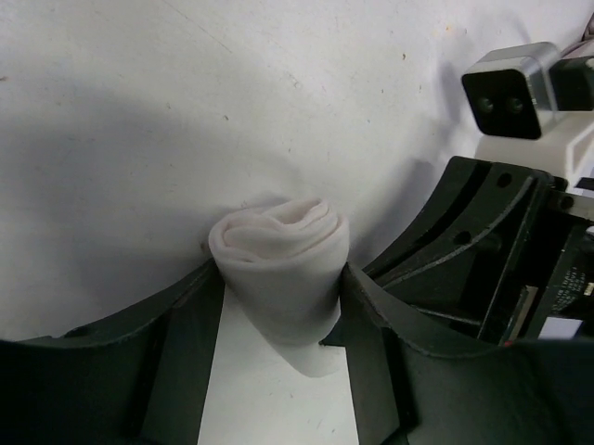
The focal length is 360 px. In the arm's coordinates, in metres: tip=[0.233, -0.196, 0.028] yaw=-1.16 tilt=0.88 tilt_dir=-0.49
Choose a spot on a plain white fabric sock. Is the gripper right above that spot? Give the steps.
Plain white fabric sock: at (279, 255)
Where the gripper would land: (281, 267)
Gap right in the image ≈ -0.011 m
Gap up in the image ≈ 0.014 m
Image right, in the arm's axes = (cos(yaw), sin(yaw)) = (cos(-1.16), sin(-1.16)) = (0.399, -0.917)
Image up, in the arm's axes = (-sin(yaw), cos(yaw)) = (0.917, 0.399)
Move = gap right · image right + gap up · image up = -0.011 · (0.399, -0.917) + 0.014 · (0.917, 0.399) = (0.008, 0.016) m
Target = tip + move = (0.233, -0.196) + (0.008, 0.016) = (0.241, -0.180) m
Length of the move = √(0.008² + 0.016²) = 0.018 m
Lined up (within 0.02 m)? 0.018 < 0.02, so yes
